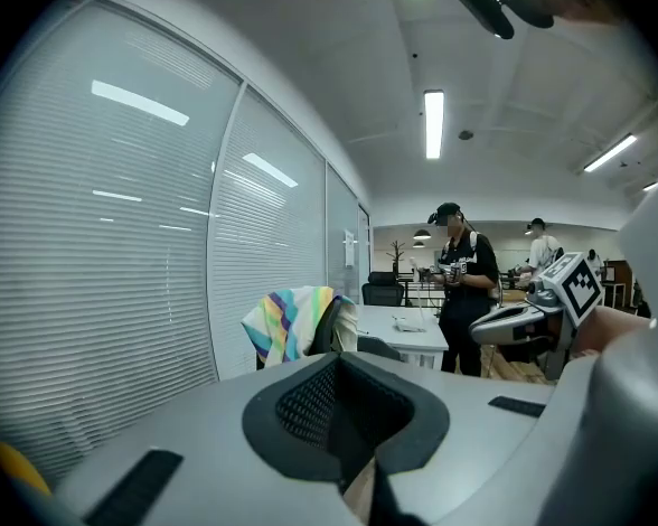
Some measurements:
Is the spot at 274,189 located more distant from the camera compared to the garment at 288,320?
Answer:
Yes
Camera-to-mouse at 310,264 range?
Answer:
I can't answer that: there isn't a mouse in the photo.
